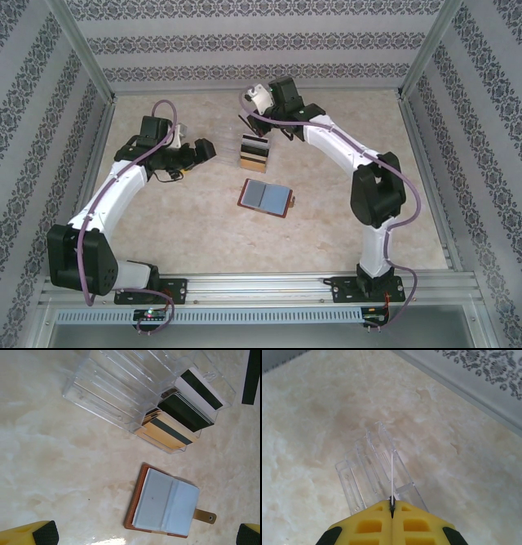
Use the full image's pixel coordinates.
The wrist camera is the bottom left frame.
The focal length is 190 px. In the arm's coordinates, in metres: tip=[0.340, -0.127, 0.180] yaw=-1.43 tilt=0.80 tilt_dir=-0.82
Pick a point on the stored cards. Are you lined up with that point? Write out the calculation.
Stored cards: pixel (179, 415)
Going straight down, the gripper lands at: (58, 488)
Error right in the picture ≈ 0.141 m
Error up in the picture ≈ 0.096 m
Picture right, in the arm's axes = (cos(yaw), sin(yaw)) = (cos(-1.43), sin(-1.43)) = (0.140, -0.990)
Picture up, in the arm's axes = (-sin(yaw), cos(yaw)) = (0.990, 0.140)
Move = error right · picture right + error up · picture up = 0.141 · (0.140, -0.990) + 0.096 · (0.990, 0.140) = (0.115, -0.126) m
Target = tip + move = (0.340, -0.127) + (0.115, -0.126) = (0.455, -0.253) m
Length of the move = √(0.115² + (-0.126)²) = 0.171 m
Lined up (within 0.02 m)? 0.171 ≥ 0.02, so no
